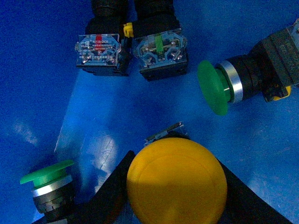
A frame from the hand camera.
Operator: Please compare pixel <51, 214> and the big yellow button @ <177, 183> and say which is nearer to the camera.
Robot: the big yellow button @ <177, 183>
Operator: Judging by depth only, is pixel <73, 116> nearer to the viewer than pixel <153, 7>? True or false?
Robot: false
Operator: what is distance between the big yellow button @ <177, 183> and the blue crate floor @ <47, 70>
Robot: roughly 12.2 cm
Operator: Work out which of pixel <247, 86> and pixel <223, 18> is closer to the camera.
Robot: pixel <247, 86>
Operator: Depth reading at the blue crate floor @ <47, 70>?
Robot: roughly 13.6 cm
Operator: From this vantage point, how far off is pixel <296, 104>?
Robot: roughly 12.8 cm
